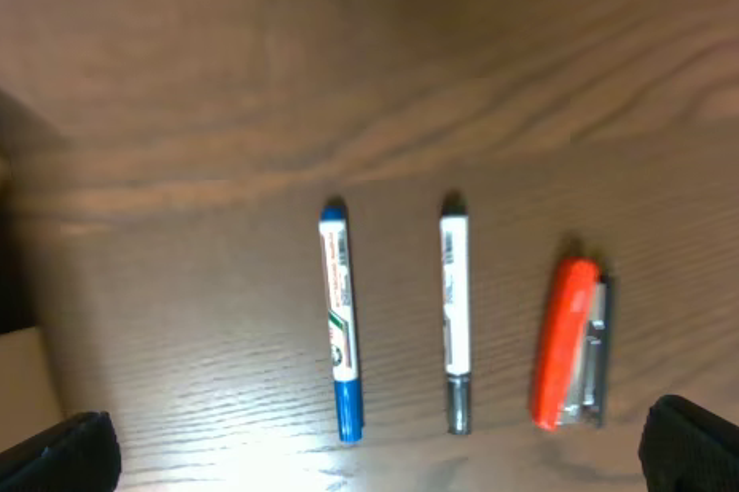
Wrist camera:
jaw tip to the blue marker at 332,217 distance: 21.6 cm
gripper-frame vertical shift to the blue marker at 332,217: 3.1 cm down
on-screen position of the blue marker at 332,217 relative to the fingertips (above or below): above
